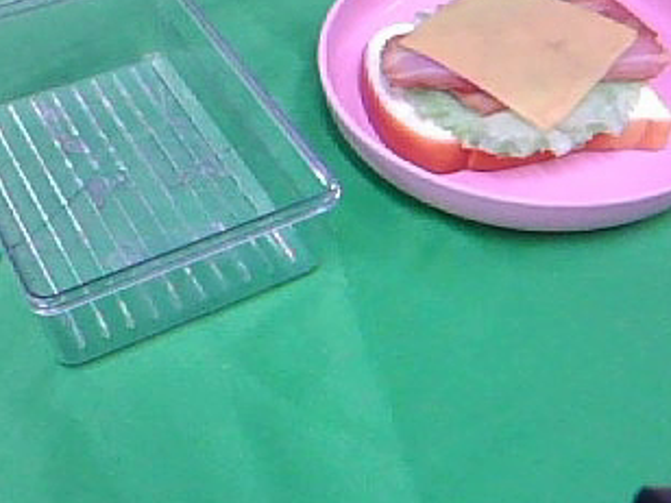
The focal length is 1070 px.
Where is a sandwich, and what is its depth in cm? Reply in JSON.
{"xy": [517, 75], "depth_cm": 49.8}
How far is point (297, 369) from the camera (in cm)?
43.7
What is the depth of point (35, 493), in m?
0.401
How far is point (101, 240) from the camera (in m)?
0.484
